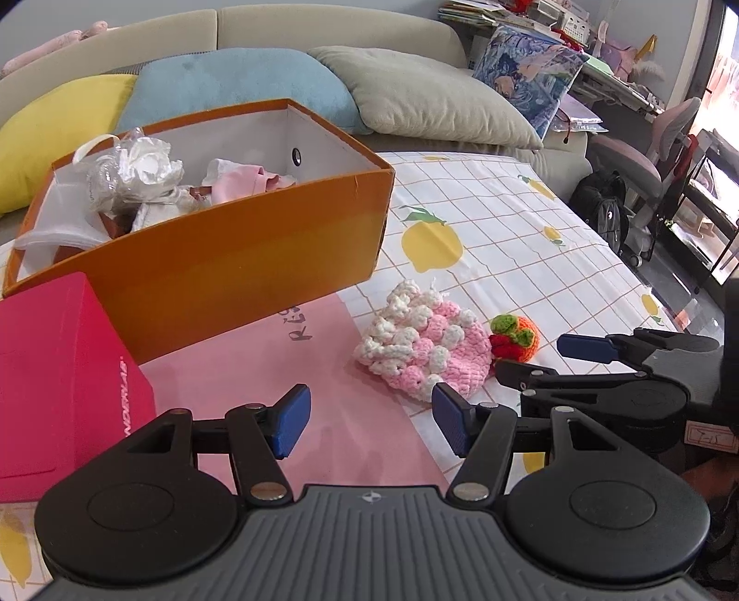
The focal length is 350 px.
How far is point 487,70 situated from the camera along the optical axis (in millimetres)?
769

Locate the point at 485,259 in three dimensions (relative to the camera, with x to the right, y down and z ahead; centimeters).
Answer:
(12.8, -5.5, 36.8)

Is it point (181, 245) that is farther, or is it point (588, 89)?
point (588, 89)

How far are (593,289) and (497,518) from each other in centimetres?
41.7

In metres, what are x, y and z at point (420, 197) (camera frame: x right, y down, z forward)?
(0.066, -0.147, 0.437)

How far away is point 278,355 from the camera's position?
0.252 metres

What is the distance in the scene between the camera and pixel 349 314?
0.289 m

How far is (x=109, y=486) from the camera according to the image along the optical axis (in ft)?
0.163

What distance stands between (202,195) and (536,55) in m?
0.893

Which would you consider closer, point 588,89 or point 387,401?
point 387,401

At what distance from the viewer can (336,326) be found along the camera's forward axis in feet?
0.910

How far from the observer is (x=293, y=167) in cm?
39.1

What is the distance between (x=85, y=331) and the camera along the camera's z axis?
120 millimetres

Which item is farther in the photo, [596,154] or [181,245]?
[596,154]

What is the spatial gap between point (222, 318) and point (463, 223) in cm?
30.6

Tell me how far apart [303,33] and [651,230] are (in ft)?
5.549

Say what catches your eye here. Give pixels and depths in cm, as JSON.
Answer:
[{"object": "orange box", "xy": [221, 259], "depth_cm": 20.5}]

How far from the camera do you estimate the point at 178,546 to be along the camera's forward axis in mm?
40
